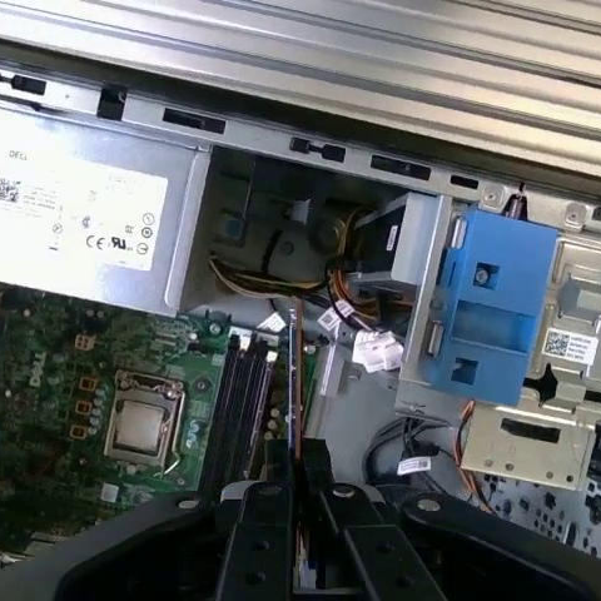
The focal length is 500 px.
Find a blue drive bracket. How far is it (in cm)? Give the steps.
Position in the image: (493, 278)
Edges: (467, 396), (508, 218)
Size in pixels = √((508 - 467)² + (396 - 218)²) = 183 px
Real size ≈ 8.1 cm
Distance from the camera = focal length × real size / size in pixels = 500 × 8.1 / 183 = 22.1 cm
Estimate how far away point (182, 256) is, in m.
0.225
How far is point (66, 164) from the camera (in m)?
0.222
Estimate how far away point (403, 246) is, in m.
0.227
